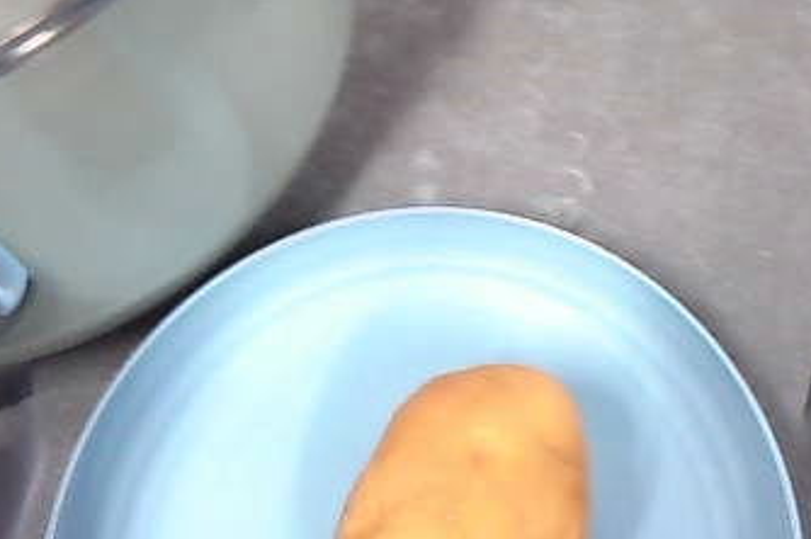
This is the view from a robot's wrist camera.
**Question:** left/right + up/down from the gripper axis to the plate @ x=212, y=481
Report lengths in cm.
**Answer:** Left 6.3 centimetres; down 12.7 centimetres

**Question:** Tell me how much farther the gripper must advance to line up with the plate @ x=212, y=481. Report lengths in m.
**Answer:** Approximately 0.156 metres

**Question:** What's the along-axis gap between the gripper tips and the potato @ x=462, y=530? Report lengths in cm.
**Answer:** Approximately 9.3 centimetres

